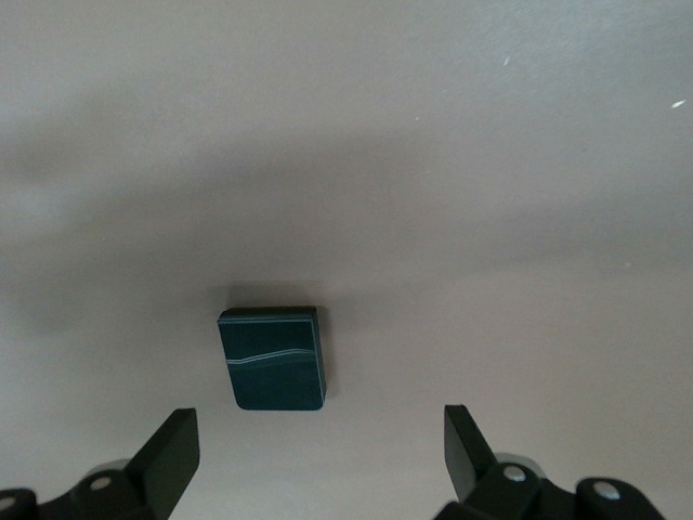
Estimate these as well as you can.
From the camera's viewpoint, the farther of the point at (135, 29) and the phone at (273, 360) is the phone at (273, 360).
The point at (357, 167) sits 26.4 cm from the camera.
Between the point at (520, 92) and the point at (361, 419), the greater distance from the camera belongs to the point at (361, 419).
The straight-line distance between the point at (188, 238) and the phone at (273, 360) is 10.5 cm.
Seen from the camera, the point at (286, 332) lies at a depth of 29.2 cm.
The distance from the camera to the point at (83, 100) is 26.8 cm.
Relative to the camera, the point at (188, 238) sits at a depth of 29.5 cm.
